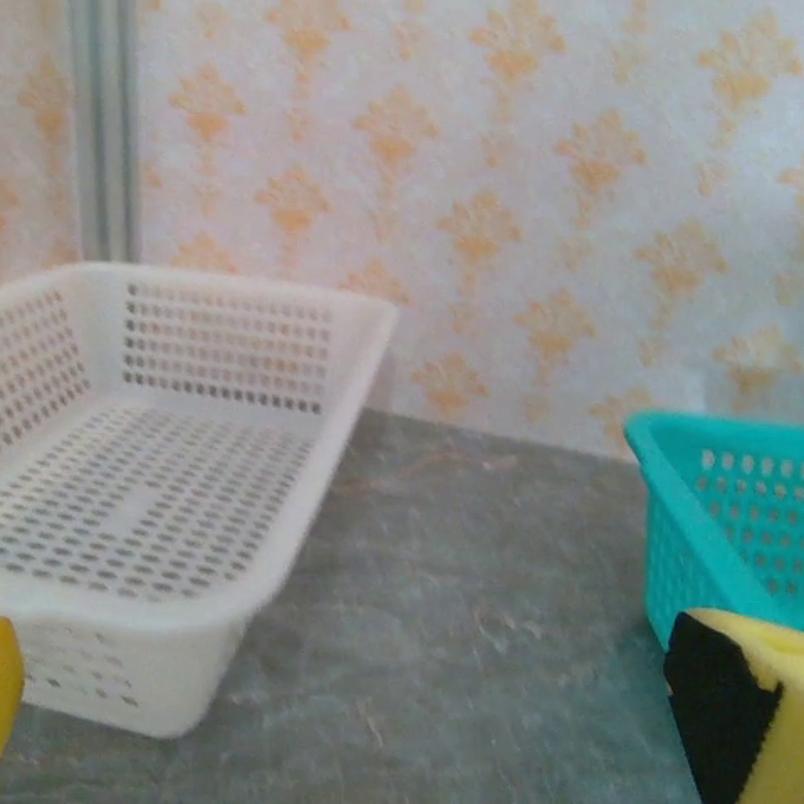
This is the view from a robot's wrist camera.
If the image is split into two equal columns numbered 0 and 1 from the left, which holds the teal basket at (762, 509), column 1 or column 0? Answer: Column 1.
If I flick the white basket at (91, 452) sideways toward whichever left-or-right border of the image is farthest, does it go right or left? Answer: Right.
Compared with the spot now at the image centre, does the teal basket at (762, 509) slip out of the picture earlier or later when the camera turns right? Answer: Later.
